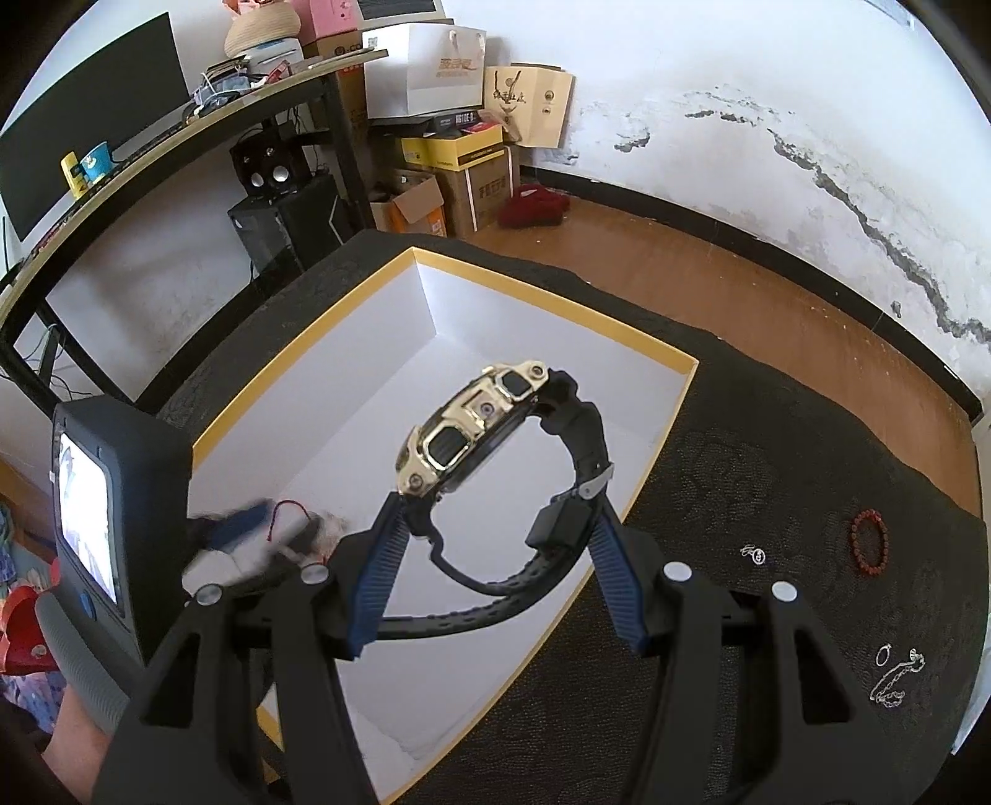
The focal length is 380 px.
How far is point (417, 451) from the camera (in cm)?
9.5
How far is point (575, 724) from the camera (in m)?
0.18
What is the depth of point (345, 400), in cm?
31.2
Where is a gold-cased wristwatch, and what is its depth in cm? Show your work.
Location: (438, 454)
Opposite edges: (399, 491), (537, 360)
Apparent size = sqrt((537 - 399)^2 + (491 - 360)^2) = 190 px
True size ≈ 5.1 cm
Distance from the camera = focal length * true size / apparent size = 380 * 5.1 / 190 = 10.2 cm
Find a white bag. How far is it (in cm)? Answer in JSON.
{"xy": [428, 88], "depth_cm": 88.1}
